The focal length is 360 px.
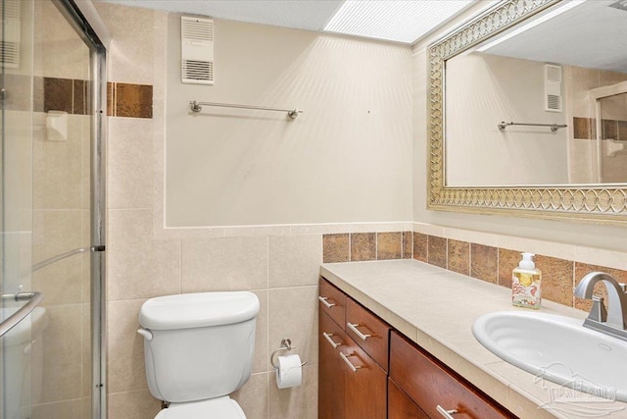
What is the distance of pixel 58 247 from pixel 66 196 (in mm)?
173

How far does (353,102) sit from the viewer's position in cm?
187

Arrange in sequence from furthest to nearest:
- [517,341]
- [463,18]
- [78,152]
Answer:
[463,18]
[78,152]
[517,341]

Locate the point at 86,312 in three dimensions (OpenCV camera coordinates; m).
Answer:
(-0.87, 0.40, 1.37)

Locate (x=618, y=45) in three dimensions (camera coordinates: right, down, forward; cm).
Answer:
(87, -47, 102)

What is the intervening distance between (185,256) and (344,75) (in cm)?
120

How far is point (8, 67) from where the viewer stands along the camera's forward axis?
801mm

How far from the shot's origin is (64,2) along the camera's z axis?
1.11m

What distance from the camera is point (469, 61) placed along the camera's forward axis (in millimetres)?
1575

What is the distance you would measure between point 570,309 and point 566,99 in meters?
0.68

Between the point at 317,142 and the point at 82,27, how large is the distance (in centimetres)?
105

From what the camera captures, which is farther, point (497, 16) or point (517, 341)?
point (497, 16)

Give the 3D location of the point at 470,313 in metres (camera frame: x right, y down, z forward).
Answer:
(0.48, 0.32, 1.09)

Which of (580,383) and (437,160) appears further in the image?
(437,160)

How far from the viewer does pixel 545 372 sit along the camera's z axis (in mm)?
711

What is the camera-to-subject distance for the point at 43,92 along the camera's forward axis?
969mm

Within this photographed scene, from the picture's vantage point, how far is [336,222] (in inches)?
72.7

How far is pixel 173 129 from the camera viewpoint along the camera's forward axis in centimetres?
161

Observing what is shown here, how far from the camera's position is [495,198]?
1417mm

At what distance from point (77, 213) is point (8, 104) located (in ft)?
1.82

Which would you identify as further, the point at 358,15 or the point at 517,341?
the point at 358,15

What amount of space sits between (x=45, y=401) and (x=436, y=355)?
1.09 meters

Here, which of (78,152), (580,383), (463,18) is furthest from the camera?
(463,18)
